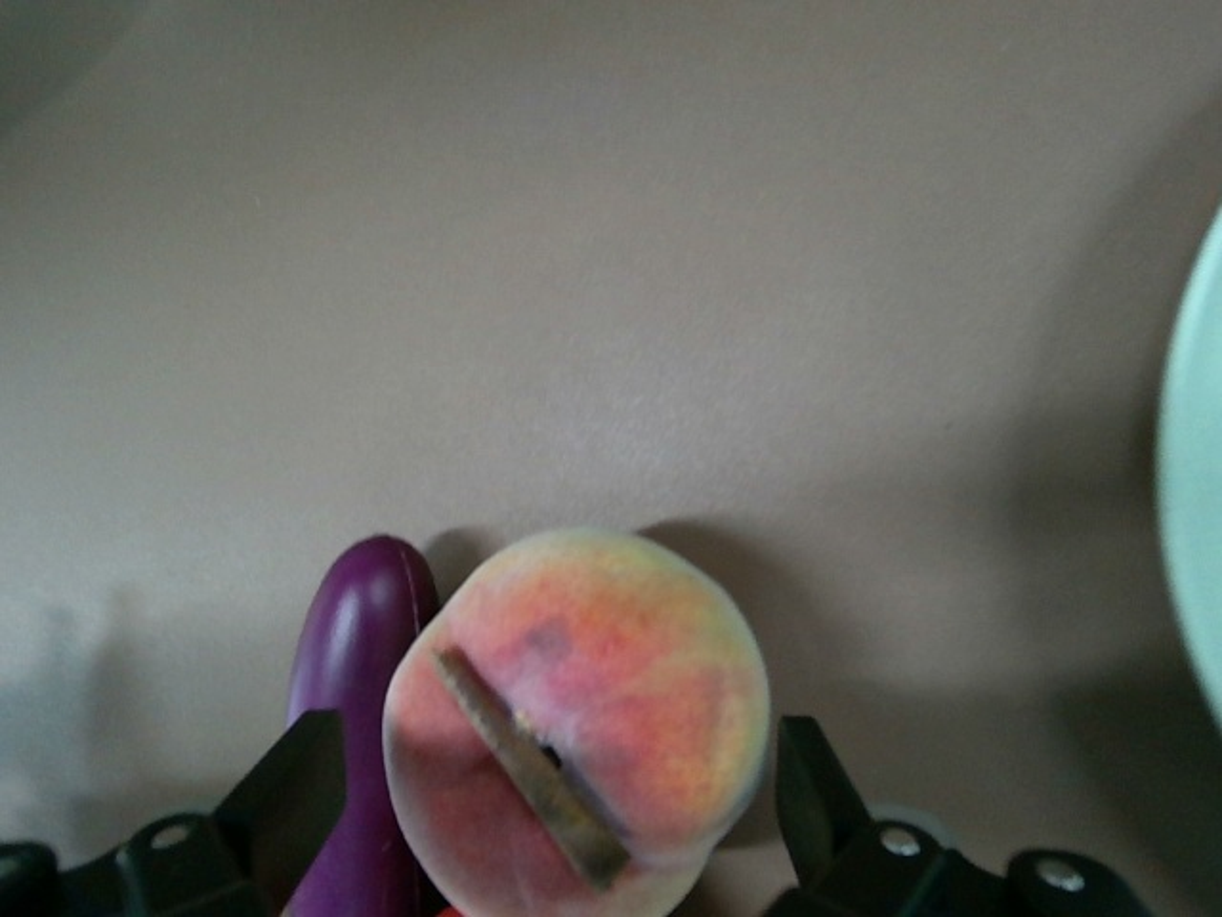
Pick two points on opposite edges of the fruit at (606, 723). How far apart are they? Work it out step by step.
True span ≈ 7.2 cm
Endpoints: (384, 723), (766, 723)
Apparent span = 766 - 384 = 382 px
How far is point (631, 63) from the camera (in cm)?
19.6
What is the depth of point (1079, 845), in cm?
15.6
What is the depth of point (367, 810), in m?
0.17
